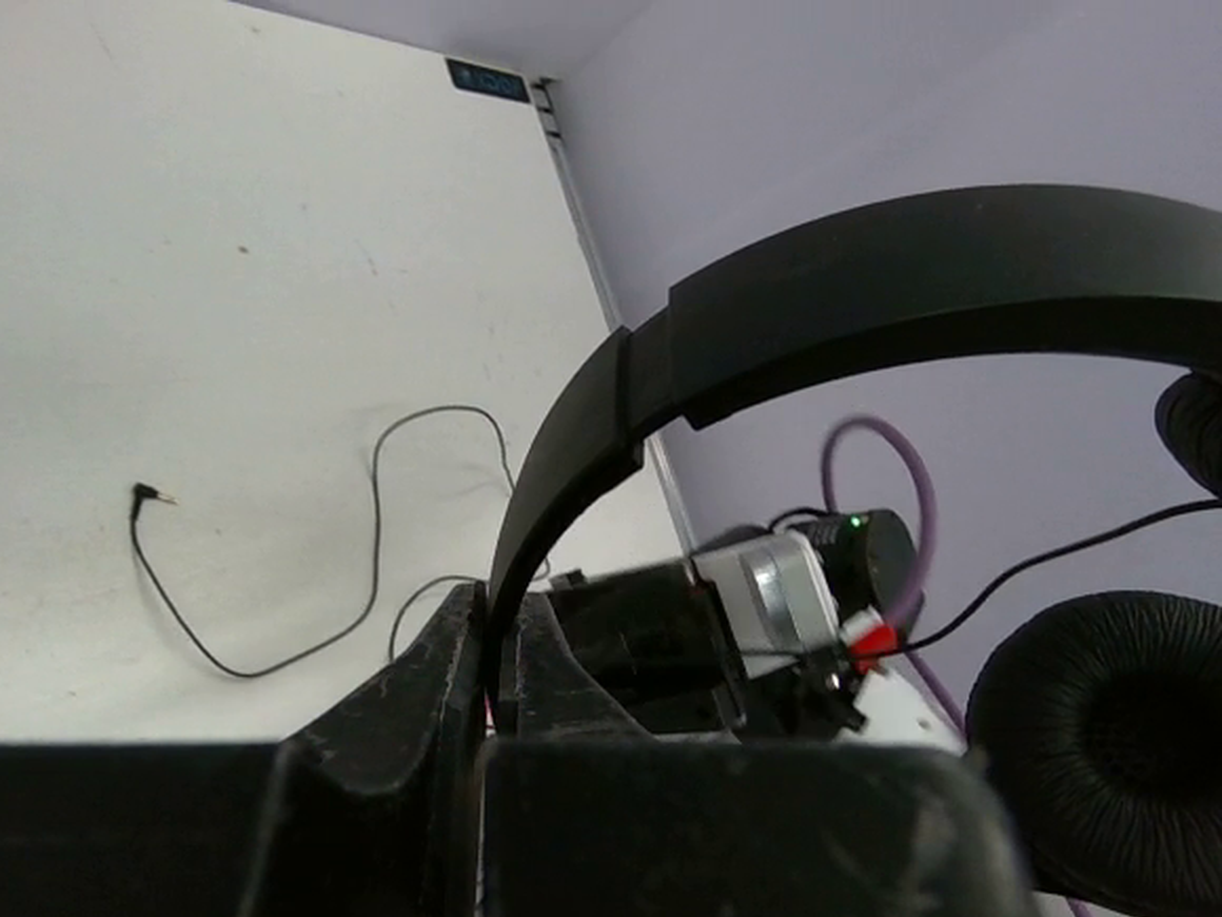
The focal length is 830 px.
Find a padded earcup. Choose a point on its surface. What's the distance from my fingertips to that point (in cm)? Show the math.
Where the fingertips would meet: pixel (502, 607), depth ~ 14.9 cm
Padded earcup: pixel (1098, 700), depth ~ 17.2 cm
Forward = object depth - fingertip depth = 17.2 - 14.9 = 2.3 cm
Right of the fingertips ~ 12.5 cm
Down from the fingertips ~ 2.3 cm
Straight-line distance = sqrt(forward**2 + right**2 + down**2) = sqrt(2.3**2 + 12.5**2 + 2.3**2) = 12.9 cm
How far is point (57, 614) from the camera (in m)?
0.482
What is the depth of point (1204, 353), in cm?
7.8
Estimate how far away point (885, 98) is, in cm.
71.5
